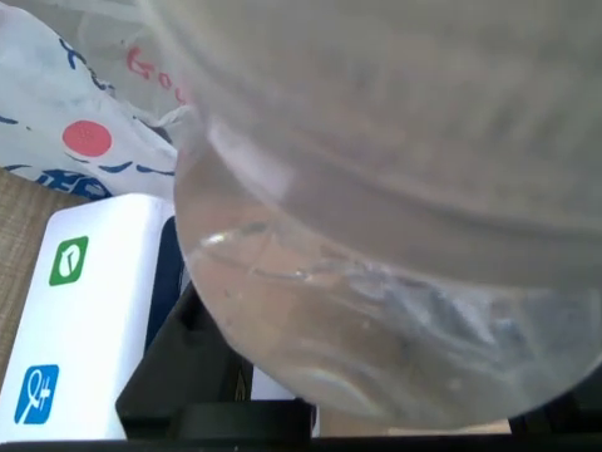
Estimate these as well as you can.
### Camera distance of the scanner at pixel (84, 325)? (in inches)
5.7 in.

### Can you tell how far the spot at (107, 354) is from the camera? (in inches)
5.4 in.

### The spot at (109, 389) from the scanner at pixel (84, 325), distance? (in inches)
1.0 in.

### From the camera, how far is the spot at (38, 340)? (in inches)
6.0 in.

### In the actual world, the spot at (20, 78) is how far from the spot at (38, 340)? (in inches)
3.5 in.

